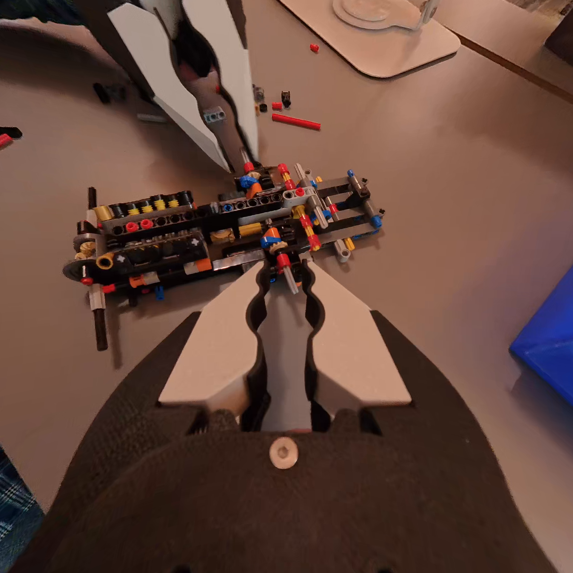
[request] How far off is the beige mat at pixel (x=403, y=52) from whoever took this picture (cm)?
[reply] 28.8 cm from the camera.
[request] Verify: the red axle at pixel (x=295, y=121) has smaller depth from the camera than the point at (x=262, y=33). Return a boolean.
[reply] True
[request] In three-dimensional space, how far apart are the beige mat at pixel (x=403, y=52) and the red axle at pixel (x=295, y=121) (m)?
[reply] The distance is about 0.189 m.
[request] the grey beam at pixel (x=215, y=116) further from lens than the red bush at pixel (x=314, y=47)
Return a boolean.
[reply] False
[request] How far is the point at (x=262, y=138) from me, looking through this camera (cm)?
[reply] 22.2 cm.
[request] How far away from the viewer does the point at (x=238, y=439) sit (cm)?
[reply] Somewhere near 5.1 cm.
